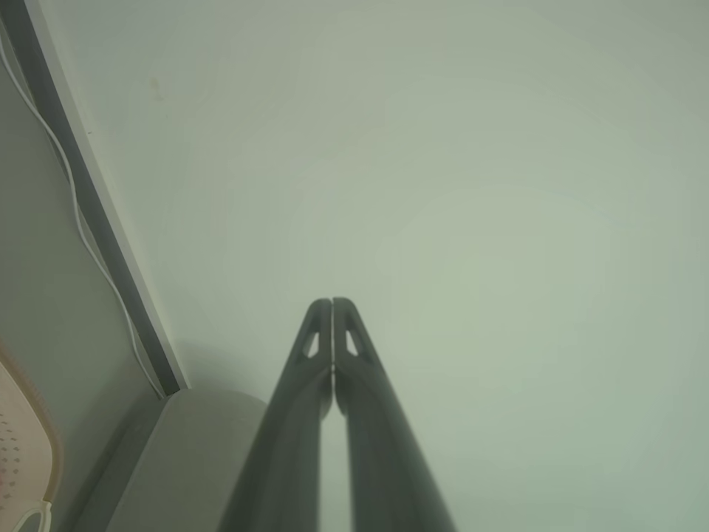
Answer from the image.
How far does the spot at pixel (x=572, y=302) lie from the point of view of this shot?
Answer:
0.754 m.
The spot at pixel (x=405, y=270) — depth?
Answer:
0.724 m.
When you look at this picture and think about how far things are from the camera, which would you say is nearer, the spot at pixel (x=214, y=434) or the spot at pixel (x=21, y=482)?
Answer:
The spot at pixel (x=21, y=482).
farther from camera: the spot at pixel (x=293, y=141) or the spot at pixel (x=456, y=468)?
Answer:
The spot at pixel (x=456, y=468).
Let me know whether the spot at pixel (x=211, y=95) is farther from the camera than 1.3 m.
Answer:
No.
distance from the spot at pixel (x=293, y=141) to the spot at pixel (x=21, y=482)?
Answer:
0.590 m.
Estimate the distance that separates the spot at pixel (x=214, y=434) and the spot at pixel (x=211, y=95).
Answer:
0.596 m.
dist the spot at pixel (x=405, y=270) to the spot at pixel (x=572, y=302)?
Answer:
0.360 m.
